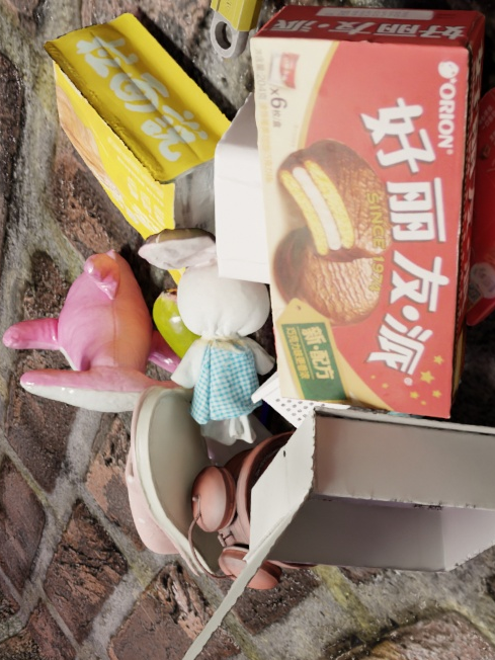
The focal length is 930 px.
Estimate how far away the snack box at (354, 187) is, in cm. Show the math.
Endpoints: (369, 7), (343, 403)
Real size ≈ 23.1 cm
Apparent size = √((369 − 343)² + (403 − 7)²) = 397 px
Depth = focal length × real size ÷ apparent size = 930 × 23.1 ÷ 397 = 54.1 cm
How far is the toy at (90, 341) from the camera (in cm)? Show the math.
Endpoints: (95, 253), (166, 386)
Real size ≈ 14.8 cm
Apparent size = √((166 − 95)² + (386 − 253)²) = 151 px
Depth = focal length × real size ÷ apparent size = 930 × 14.8 ÷ 151 = 91.2 cm
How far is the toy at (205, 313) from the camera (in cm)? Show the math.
Endpoints: (193, 229), (248, 443)
Real size ≈ 18.7 cm
Apparent size = √((248 − 193)² + (443 − 229)²) = 221 px
Depth = focal length × real size ÷ apparent size = 930 × 18.7 ÷ 221 = 78.7 cm
